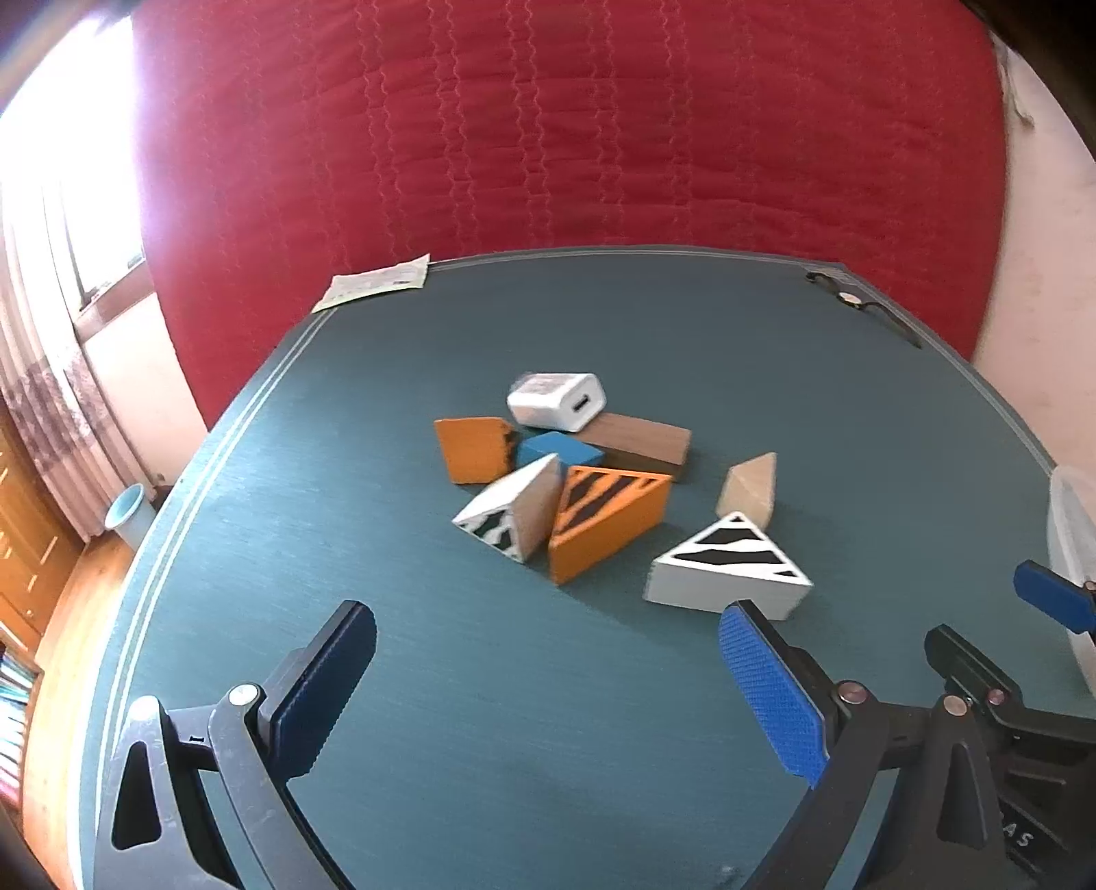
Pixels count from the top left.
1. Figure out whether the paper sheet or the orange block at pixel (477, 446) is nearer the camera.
orange block
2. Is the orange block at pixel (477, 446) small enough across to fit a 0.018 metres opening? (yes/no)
No
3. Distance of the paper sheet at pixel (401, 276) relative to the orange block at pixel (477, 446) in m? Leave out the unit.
0.391
